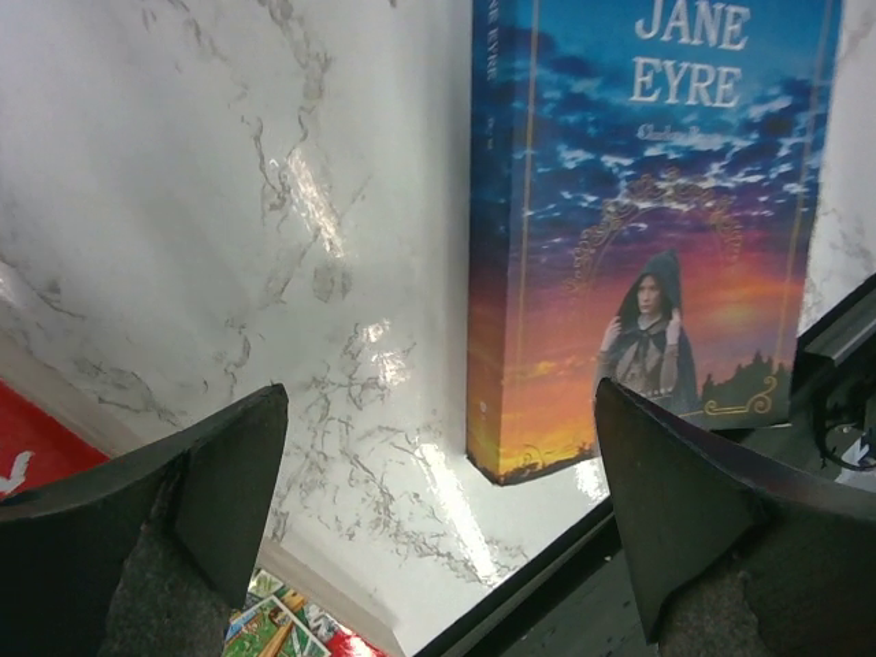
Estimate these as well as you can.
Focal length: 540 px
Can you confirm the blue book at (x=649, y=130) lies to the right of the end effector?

yes

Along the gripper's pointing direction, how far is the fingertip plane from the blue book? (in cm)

8.8

